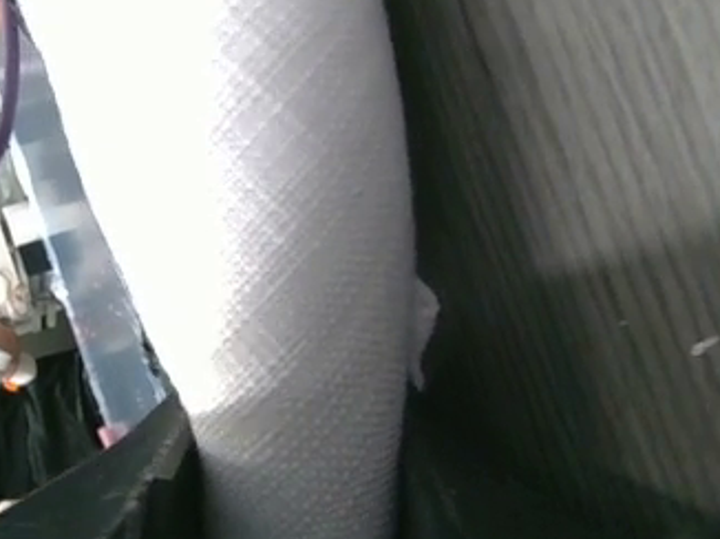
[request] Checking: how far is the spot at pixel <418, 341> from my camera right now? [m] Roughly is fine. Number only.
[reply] 0.12
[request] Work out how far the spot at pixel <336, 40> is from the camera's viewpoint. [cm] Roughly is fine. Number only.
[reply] 10
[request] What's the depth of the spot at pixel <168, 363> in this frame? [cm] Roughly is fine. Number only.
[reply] 11
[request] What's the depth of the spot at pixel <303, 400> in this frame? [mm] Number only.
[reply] 107
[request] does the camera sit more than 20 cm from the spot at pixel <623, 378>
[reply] no
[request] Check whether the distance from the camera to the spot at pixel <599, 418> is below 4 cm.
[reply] no
